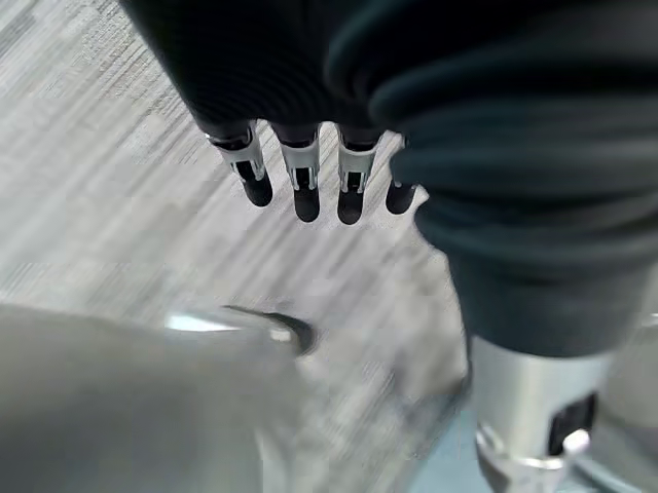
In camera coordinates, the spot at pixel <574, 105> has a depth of 0.04 metres.
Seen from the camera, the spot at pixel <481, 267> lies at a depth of 0.06 metres.
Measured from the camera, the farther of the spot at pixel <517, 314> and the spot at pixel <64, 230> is the spot at pixel <64, 230>.
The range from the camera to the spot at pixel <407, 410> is 0.54 metres.
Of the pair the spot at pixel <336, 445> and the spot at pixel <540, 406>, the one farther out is the spot at pixel <336, 445>.
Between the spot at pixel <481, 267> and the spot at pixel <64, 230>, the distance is 0.65 metres.
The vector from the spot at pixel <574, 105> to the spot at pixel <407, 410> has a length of 0.57 metres.
